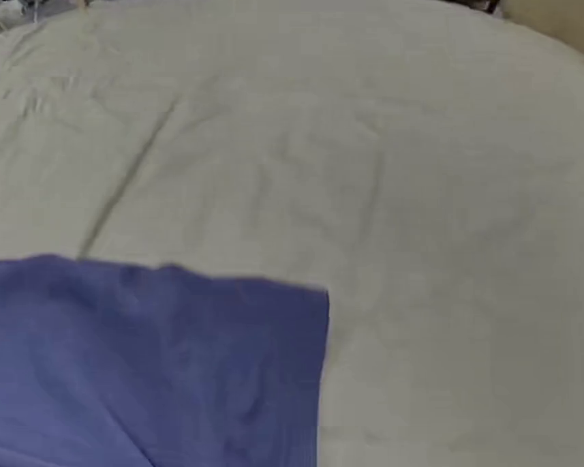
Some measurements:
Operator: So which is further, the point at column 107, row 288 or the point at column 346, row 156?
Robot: point at column 346, row 156
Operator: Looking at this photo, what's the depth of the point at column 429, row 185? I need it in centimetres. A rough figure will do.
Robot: 28
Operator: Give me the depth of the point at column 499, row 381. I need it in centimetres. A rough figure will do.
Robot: 17
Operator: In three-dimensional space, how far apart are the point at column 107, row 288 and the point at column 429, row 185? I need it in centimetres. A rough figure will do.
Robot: 23
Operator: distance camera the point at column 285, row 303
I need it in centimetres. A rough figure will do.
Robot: 20
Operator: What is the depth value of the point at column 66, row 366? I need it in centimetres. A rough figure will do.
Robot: 16
